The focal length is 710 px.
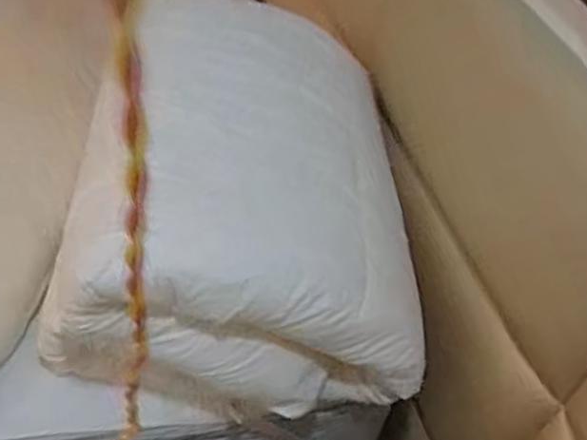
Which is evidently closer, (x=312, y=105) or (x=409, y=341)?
(x=409, y=341)

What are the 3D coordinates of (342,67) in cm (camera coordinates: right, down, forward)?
(6.9, -22.2, 106.2)

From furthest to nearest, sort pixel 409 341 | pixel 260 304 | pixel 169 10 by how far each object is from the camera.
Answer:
pixel 169 10 > pixel 409 341 > pixel 260 304

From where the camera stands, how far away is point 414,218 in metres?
1.048

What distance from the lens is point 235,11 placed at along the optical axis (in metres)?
1.035

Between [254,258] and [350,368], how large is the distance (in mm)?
199

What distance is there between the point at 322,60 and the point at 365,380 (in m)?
0.451

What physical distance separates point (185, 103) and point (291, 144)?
15.0 centimetres

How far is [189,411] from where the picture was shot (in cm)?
97.8

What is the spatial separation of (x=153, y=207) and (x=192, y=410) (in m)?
0.343

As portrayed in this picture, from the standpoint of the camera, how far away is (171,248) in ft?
2.500

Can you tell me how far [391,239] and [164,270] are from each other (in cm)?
33.5

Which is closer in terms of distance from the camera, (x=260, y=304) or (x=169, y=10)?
(x=260, y=304)

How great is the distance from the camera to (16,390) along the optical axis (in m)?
0.961

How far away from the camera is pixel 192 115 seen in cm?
87.9

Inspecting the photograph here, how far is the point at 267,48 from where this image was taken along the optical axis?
99.5 cm

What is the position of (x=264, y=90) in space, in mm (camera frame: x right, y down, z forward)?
(-39, -172, 954)

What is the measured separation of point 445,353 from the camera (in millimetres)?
1067

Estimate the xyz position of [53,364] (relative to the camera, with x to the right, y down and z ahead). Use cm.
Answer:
(-32.7, 19.8, 94.5)

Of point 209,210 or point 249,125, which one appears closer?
point 209,210

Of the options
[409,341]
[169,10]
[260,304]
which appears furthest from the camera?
[169,10]

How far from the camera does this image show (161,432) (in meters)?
0.988

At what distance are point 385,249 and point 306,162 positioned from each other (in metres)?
0.150
